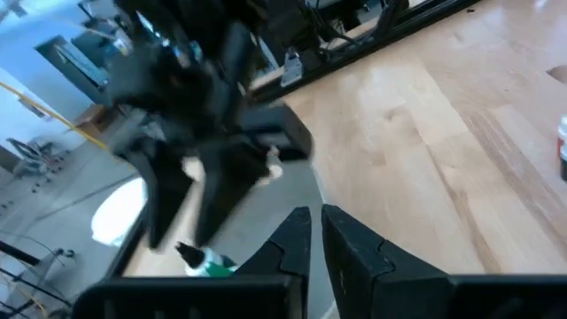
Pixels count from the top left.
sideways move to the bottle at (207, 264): 64 mm left.
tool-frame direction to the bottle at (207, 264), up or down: Down.
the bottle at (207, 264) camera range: 198 mm.
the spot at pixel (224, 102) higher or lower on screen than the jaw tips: Higher.
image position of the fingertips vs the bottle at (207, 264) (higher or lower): Higher.
